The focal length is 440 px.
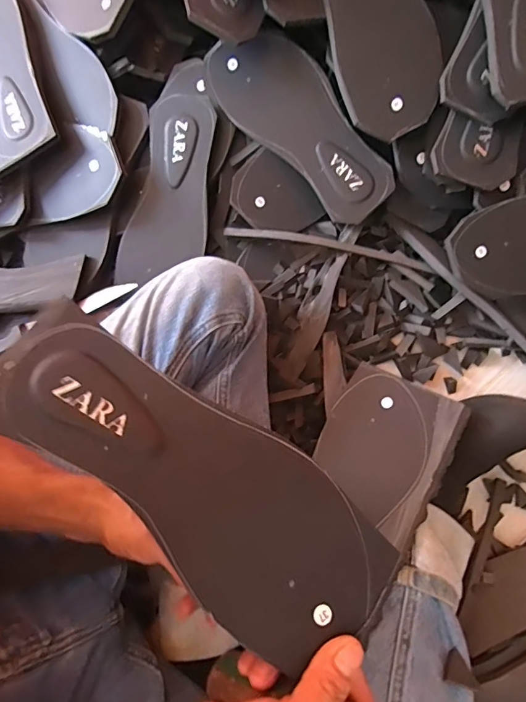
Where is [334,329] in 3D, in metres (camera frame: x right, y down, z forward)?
(0.083, -0.025, 0.510)

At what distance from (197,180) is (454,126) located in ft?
0.914

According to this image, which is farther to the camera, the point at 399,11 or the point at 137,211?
the point at 137,211

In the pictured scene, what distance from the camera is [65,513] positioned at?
299 mm

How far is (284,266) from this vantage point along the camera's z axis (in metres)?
0.522

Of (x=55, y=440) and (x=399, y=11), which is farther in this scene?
(x=399, y=11)

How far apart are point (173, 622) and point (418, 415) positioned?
307mm

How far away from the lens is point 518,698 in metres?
0.405

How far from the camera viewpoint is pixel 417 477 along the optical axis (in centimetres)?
40.7

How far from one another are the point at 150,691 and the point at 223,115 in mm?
559

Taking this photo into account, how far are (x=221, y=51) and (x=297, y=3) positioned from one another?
92 millimetres

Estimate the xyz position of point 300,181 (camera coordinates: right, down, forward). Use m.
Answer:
(0.043, -0.193, 0.499)

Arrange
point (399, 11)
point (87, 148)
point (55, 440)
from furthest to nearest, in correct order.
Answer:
point (87, 148)
point (399, 11)
point (55, 440)

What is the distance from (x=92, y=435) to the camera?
0.811ft

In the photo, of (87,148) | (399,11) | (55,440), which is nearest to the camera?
(55,440)

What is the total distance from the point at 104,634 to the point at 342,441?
0.871 feet

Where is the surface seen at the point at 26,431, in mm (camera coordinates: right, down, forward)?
(-131, 44, 241)

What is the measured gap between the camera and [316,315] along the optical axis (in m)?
0.498

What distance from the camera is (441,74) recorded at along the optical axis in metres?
0.431

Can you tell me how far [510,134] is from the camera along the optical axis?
43.5 cm

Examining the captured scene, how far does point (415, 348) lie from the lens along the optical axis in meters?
0.514

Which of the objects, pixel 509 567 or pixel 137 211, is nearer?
pixel 509 567

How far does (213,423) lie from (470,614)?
36.5 cm
